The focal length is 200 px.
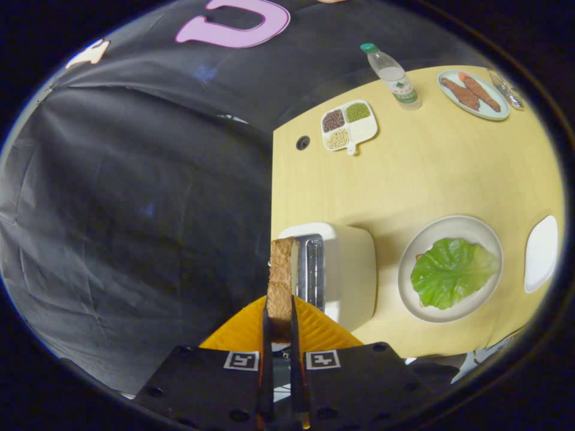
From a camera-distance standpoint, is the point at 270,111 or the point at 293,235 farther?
the point at 270,111

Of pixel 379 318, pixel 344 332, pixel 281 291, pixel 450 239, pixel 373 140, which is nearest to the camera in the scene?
pixel 344 332

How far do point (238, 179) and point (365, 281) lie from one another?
63.3cm

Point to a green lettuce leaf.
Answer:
(452,272)

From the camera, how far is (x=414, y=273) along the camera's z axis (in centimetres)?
27.7

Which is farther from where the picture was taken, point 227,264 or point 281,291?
point 227,264

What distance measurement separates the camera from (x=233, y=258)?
2.498 ft

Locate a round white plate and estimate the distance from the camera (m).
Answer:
(421, 240), 0.286 m

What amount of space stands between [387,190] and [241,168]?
571 mm

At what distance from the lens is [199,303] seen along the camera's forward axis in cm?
66.0

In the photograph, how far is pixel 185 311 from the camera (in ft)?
2.03

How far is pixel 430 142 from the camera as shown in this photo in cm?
30.3

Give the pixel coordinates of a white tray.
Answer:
(541, 252)

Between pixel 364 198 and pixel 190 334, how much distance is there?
88.6 cm

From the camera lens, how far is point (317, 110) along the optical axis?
0.57m

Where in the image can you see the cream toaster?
[344, 269]

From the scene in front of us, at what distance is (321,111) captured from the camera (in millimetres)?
552

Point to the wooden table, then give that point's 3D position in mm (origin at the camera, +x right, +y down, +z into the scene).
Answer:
(421, 173), at (268, -98, 318)

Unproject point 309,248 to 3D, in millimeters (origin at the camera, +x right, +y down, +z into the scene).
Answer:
(32, 55, 280)

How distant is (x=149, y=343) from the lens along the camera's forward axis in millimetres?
486

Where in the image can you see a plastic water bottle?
[392,75]

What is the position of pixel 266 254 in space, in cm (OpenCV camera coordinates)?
(-9.4, 19.6, 85.4)

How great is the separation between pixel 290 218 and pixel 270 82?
0.55 m
